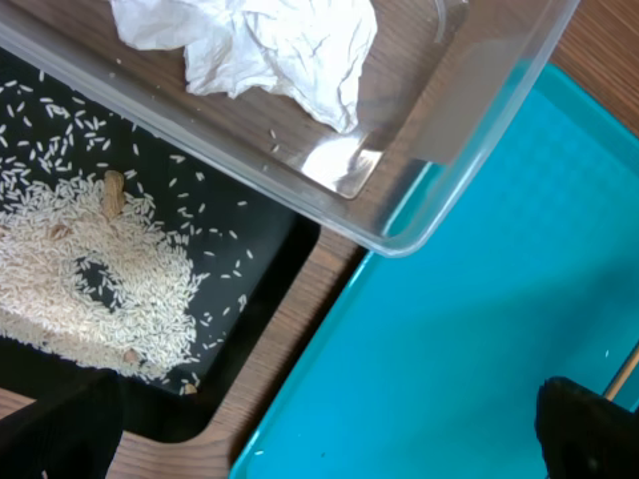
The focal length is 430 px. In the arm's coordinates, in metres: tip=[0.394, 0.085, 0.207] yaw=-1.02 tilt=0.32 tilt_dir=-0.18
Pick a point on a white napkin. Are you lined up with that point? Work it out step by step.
White napkin: pixel (280, 45)
Where the gripper would land: (264, 224)
Gap right in the image ≈ 0.011 m
Gap up in the image ≈ 0.113 m
Image right, in the arm's axes = (cos(yaw), sin(yaw)) = (cos(-1.02), sin(-1.02)) = (0.523, -0.852)
Image up, in the arm's axes = (-sin(yaw), cos(yaw)) = (0.852, 0.523)
Move = gap right × image right + gap up × image up = 0.011 × (0.523, -0.852) + 0.113 × (0.852, 0.523) = (0.102, 0.050) m
Target = tip + move = (0.394, 0.085) + (0.102, 0.050) = (0.496, 0.135) m
Length of the move = √(0.102² + 0.050²) = 0.114 m
Lined up (within 0.02 m)? 0.114 ≥ 0.02, so no
